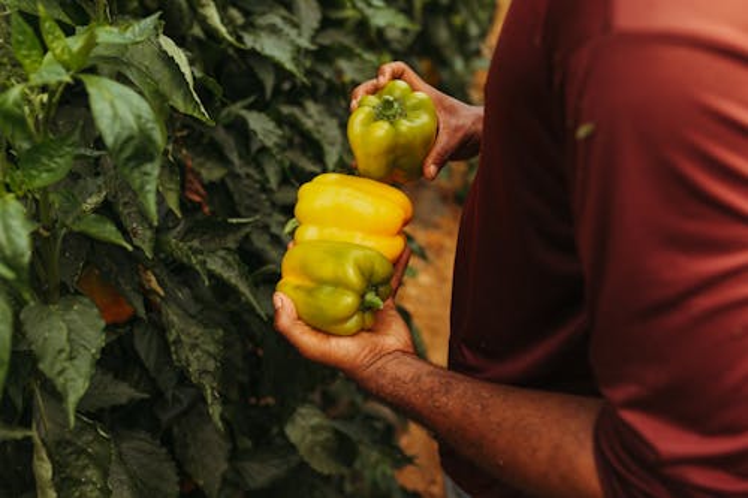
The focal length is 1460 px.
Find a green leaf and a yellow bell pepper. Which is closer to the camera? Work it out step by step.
Green leaf: pixel (129, 136), depth ~ 99.0 cm
Yellow bell pepper: pixel (353, 213), depth ~ 127.8 cm
Compare the depths: 99.0 < 127.8
Closer to the camera: green leaf
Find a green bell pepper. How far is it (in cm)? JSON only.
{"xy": [335, 284], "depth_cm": 122.6}
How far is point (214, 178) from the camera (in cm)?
136.7
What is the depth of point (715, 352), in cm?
89.7
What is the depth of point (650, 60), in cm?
86.4
